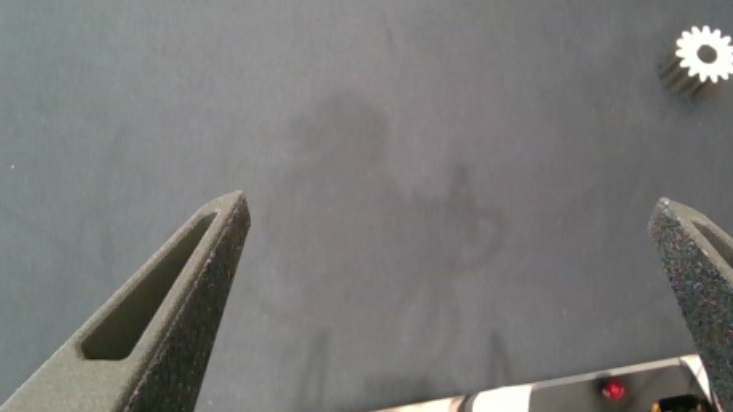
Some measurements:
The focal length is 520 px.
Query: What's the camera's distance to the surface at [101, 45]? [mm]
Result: ~375 millimeters
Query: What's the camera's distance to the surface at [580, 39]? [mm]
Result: ~366 millimeters
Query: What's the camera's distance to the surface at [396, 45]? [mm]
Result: ~370 millimeters
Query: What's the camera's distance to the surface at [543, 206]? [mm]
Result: ~335 millimeters
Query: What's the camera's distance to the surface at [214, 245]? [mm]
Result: ~104 millimeters
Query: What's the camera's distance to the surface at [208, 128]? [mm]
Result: ~357 millimeters
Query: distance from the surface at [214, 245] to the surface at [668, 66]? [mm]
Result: ~357 millimeters
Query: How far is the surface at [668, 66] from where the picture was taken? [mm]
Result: ~347 millimeters
